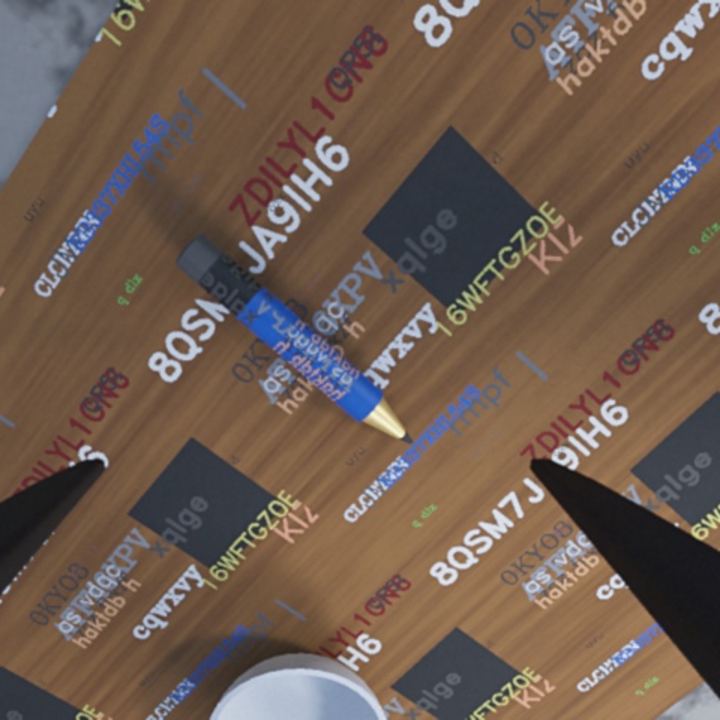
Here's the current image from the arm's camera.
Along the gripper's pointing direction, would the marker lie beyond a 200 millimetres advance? No
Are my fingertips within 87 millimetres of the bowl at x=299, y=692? No
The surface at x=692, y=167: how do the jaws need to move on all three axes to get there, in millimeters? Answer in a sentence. To touch the surface at x=692, y=167, the robot must shift its gripper 143 millimetres right, 81 millimetres up and 82 millimetres forward.
